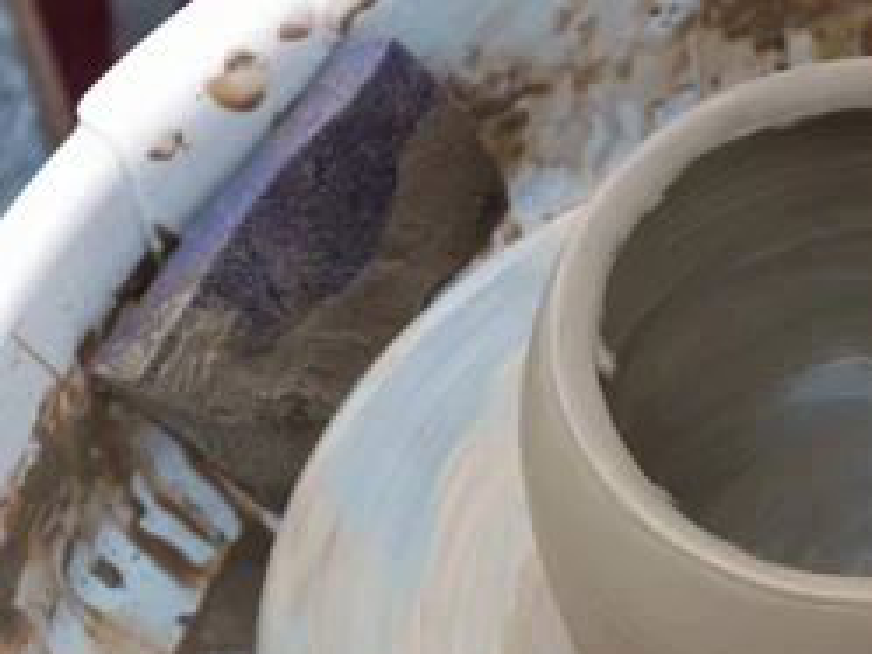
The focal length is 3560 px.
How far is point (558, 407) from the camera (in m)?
0.707
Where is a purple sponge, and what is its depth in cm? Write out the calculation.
Position in the image: (306, 267)
Endpoints: (176, 435), (443, 89)
Span in the image = √((443 - 176)² + (435 - 89)²) = 437 px
True span ≈ 10.8 cm
Distance from the camera = focal length · true span / span in the image = 3560 · 10.8 / 437 = 88.0 cm
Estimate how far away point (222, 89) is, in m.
0.870
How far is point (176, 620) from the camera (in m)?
0.881
